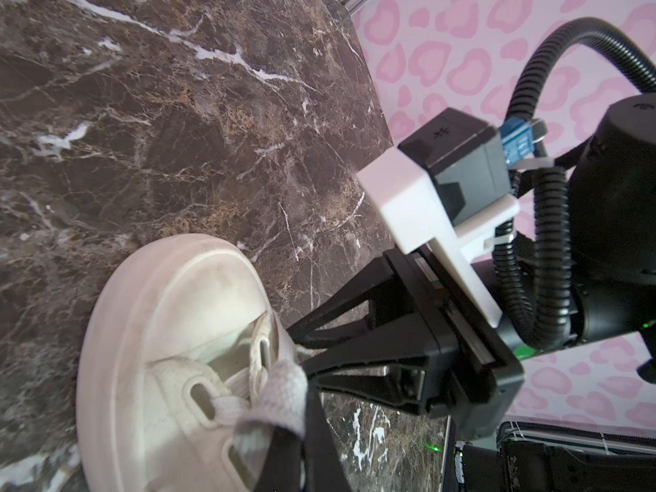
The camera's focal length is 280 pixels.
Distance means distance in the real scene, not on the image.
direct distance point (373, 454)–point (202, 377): 26.4 centimetres
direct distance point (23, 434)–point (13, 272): 6.3 centimetres
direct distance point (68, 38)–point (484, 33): 61.8 centimetres
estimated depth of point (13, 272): 10.6 centimetres
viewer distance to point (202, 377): 11.9 centimetres
